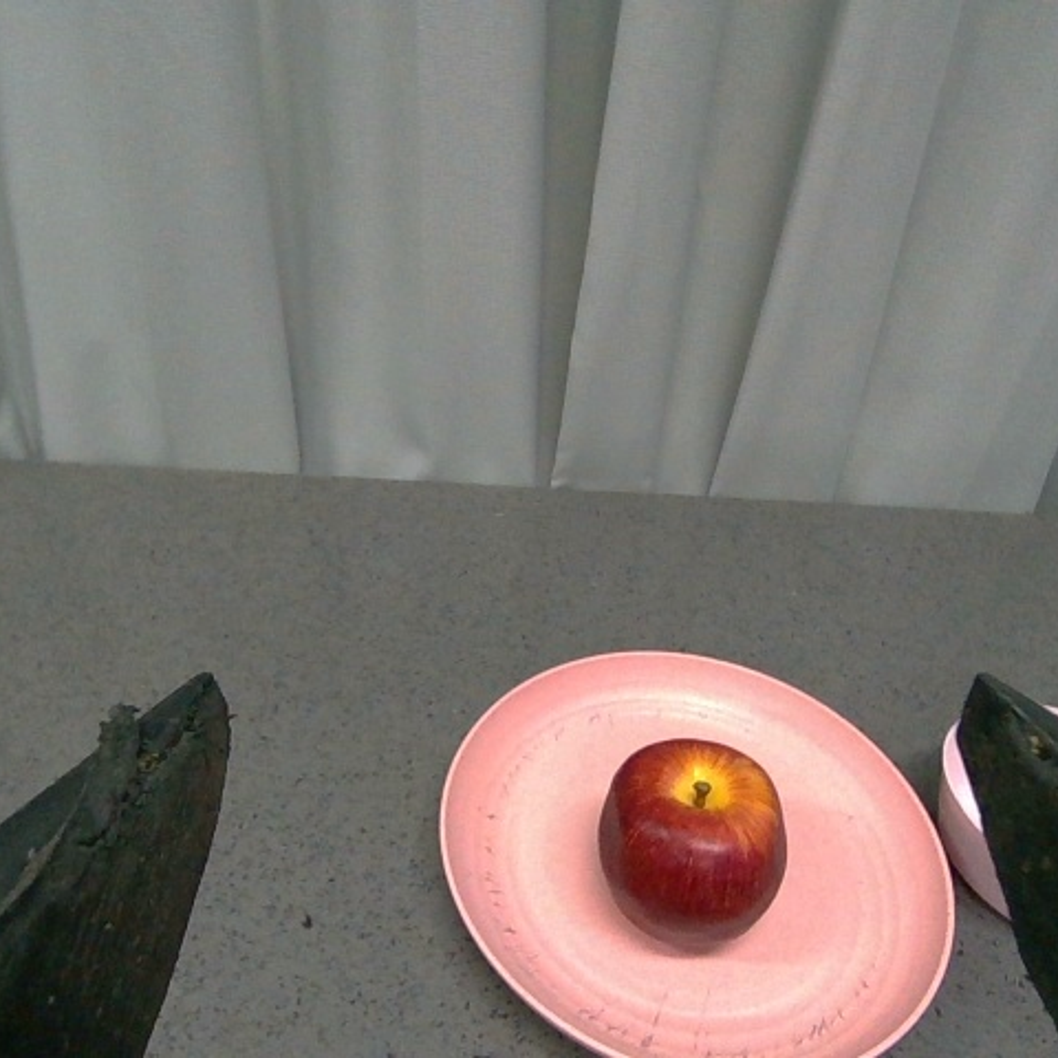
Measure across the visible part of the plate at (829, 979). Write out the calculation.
True size ≈ 22.5 cm
Opposite edges: (444, 855), (942, 855)
Apparent size = 942 - 444 = 498 px
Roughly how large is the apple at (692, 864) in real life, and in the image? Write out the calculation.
True size ≈ 8.2 cm
Opposite edges: (692, 739), (692, 946)
Apparent size = 946 - 739 = 207 px
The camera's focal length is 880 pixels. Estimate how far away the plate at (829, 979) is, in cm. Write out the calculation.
Distance = focal length · true size / apparent size = 880 · 22.5 / 498 = 39.8 cm
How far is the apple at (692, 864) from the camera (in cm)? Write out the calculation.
Distance = focal length · true size / apparent size = 880 · 8.2 / 207 = 34.9 cm
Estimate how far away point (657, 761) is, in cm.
37.0
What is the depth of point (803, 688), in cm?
52.8
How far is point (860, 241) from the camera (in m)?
0.589
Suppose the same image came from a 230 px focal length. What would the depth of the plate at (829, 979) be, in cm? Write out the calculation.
Distance = focal length · true size / apparent size = 230 · 22.5 / 498 = 10.4 cm
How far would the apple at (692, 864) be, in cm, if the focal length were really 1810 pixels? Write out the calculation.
Distance = focal length · true size / apparent size = 1810 · 8.2 / 207 = 71.7 cm
